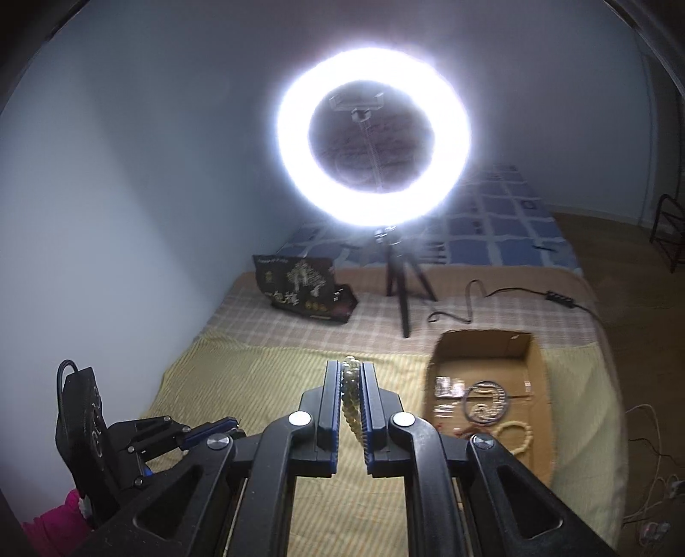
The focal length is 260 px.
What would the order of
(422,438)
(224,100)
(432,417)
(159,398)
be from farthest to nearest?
(224,100), (159,398), (432,417), (422,438)

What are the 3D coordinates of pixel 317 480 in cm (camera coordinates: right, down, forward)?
(-4.1, 26.8, 32.1)

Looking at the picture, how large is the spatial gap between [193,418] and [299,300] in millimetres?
356

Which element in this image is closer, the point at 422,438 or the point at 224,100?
the point at 422,438

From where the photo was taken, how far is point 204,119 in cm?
58.1

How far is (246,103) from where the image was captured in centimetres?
71.7

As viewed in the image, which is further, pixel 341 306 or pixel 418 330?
pixel 341 306

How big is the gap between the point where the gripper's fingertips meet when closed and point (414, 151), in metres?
0.31

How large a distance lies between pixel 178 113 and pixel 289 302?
64.1cm

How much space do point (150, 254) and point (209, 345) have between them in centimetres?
27.9

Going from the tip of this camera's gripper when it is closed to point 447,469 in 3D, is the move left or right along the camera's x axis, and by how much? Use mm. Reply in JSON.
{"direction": "right", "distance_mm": 25}

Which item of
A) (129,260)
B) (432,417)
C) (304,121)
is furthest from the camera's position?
(129,260)

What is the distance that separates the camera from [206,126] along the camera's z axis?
59.5cm

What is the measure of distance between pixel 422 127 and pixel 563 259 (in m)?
0.55

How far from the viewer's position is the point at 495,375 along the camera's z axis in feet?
1.19

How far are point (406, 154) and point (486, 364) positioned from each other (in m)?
0.35

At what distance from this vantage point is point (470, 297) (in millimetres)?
511

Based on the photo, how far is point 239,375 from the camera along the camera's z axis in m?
0.51

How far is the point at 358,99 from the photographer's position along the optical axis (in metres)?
0.27

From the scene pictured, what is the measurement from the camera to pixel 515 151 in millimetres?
1133

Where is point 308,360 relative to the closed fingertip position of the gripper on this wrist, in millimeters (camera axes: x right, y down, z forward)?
(-74, 85, 373)

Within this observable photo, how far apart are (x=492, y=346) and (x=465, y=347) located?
0.05 meters

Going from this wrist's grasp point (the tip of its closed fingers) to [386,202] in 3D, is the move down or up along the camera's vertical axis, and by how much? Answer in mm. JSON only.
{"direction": "up", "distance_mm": 183}

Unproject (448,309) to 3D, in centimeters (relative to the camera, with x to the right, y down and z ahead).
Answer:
(20.9, 2.3, 50.7)

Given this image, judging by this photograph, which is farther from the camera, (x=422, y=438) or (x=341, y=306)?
(x=341, y=306)

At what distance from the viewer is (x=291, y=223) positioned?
41.45 inches

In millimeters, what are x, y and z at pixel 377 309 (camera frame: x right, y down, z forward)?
(69, 24, 563)
